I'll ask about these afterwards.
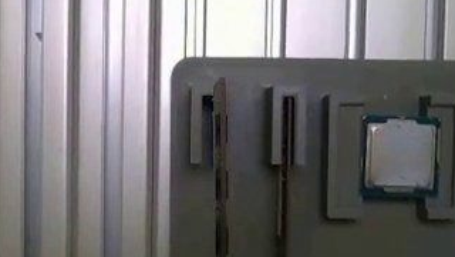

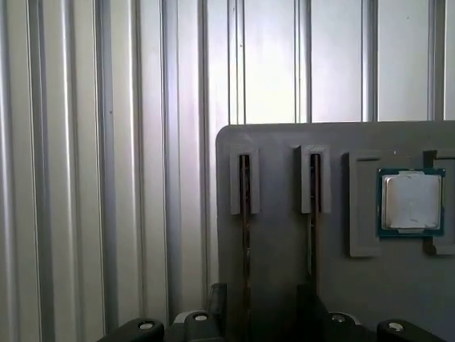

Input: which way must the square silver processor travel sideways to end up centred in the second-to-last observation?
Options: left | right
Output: left
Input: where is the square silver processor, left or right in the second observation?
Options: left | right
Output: right
